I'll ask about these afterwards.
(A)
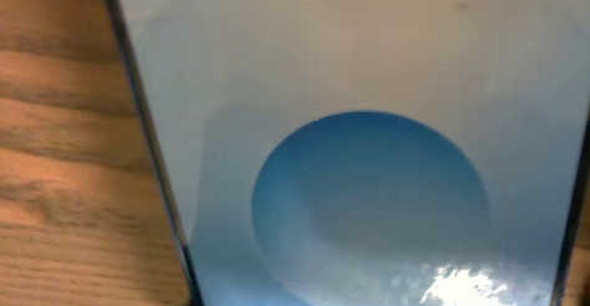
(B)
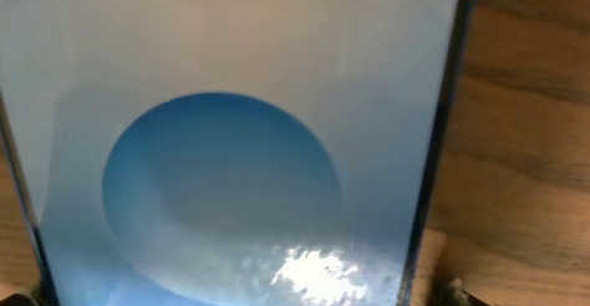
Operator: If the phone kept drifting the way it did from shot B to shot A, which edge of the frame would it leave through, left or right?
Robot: Right.
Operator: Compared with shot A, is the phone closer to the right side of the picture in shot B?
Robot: No.
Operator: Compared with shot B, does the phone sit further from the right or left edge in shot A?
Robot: Left.
